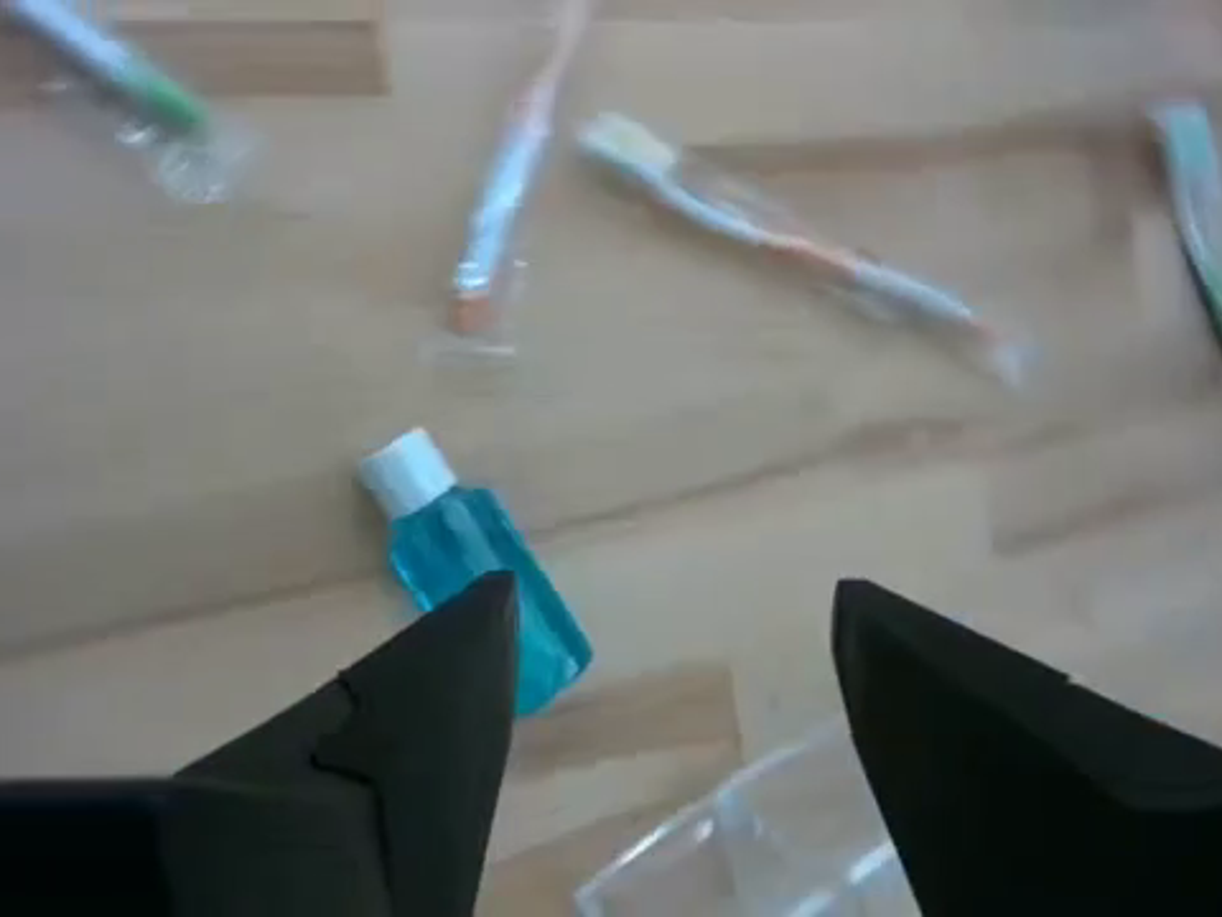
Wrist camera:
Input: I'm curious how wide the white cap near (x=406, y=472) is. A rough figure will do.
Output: 0.02 meters.
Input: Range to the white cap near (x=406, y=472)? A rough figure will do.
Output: 0.24 meters.
